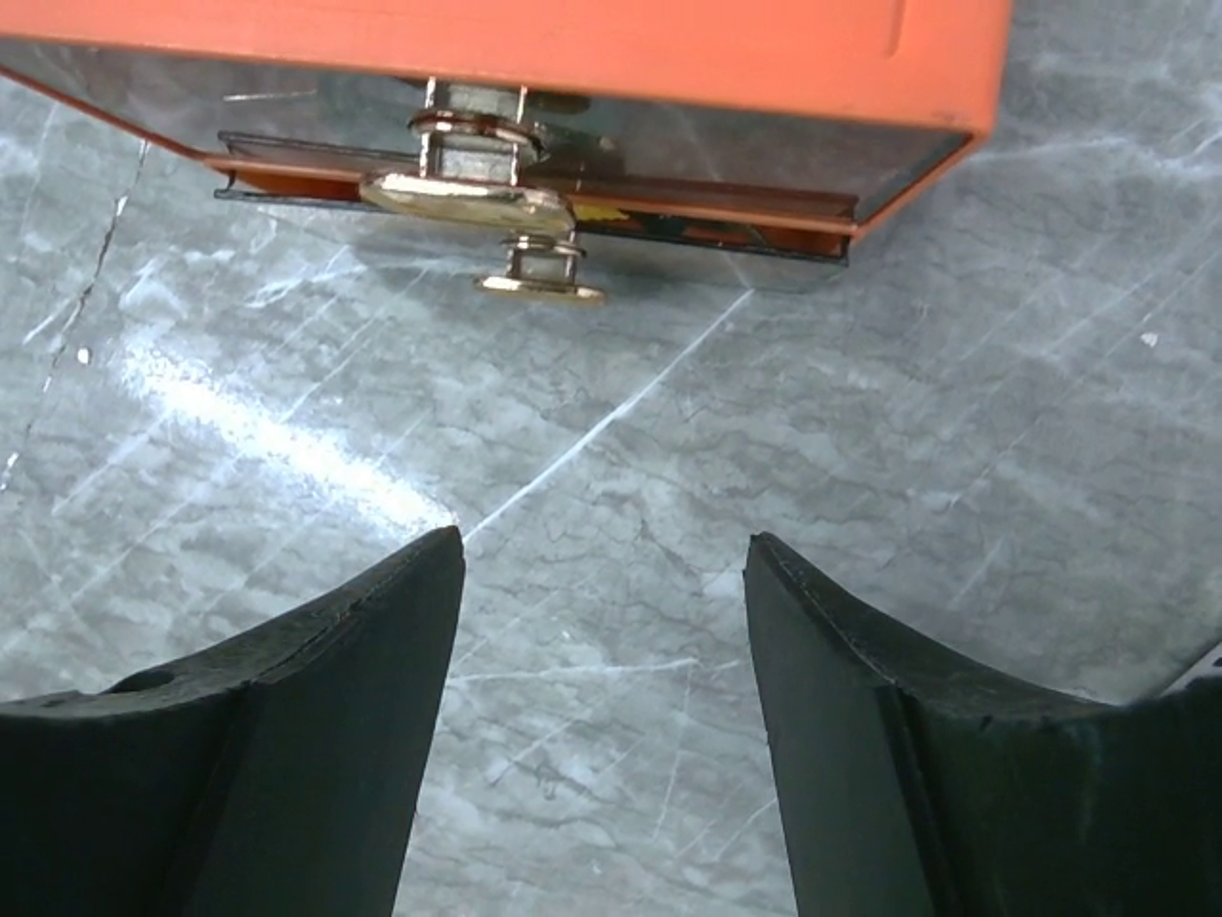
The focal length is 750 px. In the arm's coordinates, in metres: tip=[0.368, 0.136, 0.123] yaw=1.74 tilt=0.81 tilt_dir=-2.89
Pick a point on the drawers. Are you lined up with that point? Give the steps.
Drawers: at (631, 191)
Spot straight below the gripper: (640, 486)
Offset right in the image: about 0.004 m
Offset up in the image: about 0.076 m
Image right, in the arm's axes = (cos(yaw), sin(yaw)) = (cos(1.74), sin(1.74)) = (-0.168, 0.986)
Image up, in the arm's axes = (-sin(yaw), cos(yaw)) = (-0.986, -0.168)
Move = offset right * image right + offset up * image up = 0.004 * (-0.168, 0.986) + 0.076 * (-0.986, -0.168) = (-0.076, -0.009) m
Goal = tip + move = (0.368, 0.136) + (-0.076, -0.009) = (0.292, 0.127) m
Length of the move = sqrt((-0.076)^2 + (-0.009)^2) = 0.077 m
Lined up (within 0.02 m)? 0.077 >= 0.02, so no
